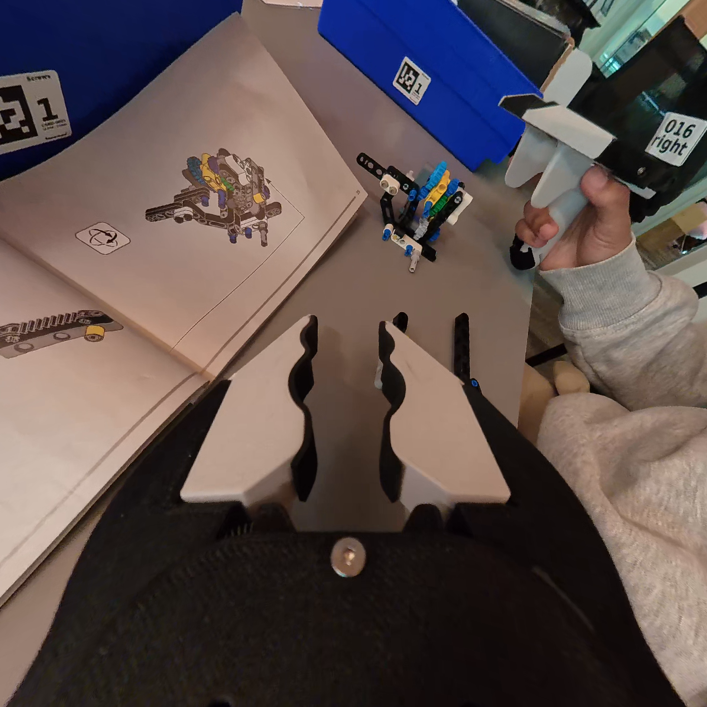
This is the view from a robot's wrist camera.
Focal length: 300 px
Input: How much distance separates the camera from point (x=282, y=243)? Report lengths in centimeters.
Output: 19.3 centimeters.
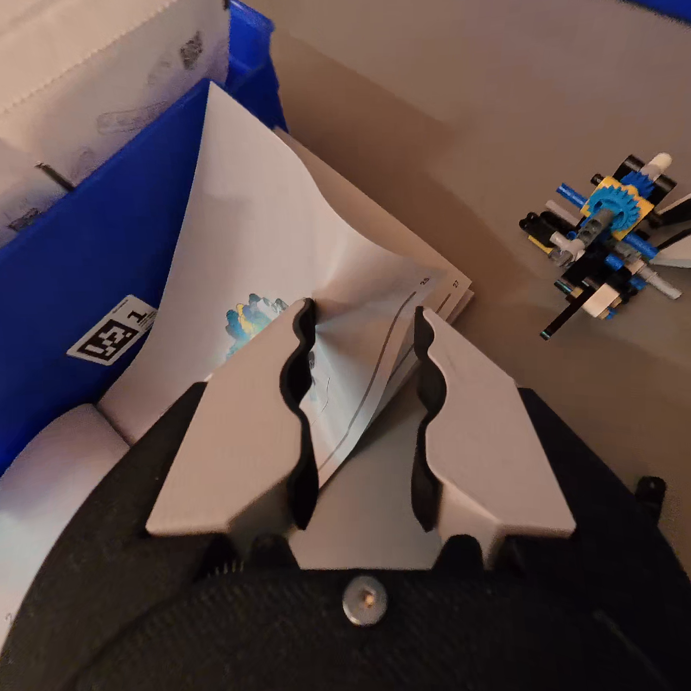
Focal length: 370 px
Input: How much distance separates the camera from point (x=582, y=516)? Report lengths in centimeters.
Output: 6.2 centimeters.
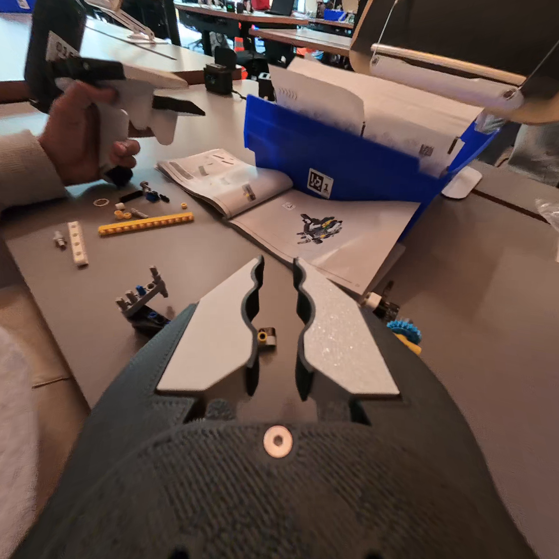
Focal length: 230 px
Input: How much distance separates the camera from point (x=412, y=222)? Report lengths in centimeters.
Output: 26.9 centimeters.
